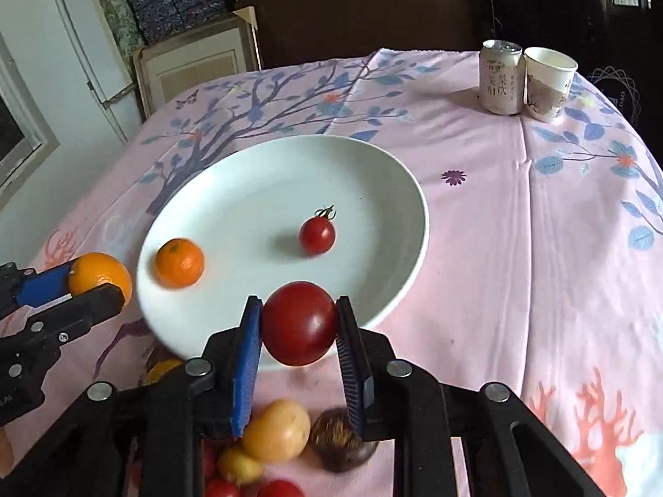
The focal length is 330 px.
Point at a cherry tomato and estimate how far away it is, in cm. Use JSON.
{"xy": [317, 233], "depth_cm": 25.8}
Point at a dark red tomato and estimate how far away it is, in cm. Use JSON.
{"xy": [300, 323], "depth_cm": 10.6}
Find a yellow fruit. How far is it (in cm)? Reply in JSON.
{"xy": [277, 429], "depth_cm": 15.5}
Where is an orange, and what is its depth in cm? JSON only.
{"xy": [100, 276], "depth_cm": 14.7}
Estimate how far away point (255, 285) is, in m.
0.268
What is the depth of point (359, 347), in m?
0.090
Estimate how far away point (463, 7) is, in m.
0.825
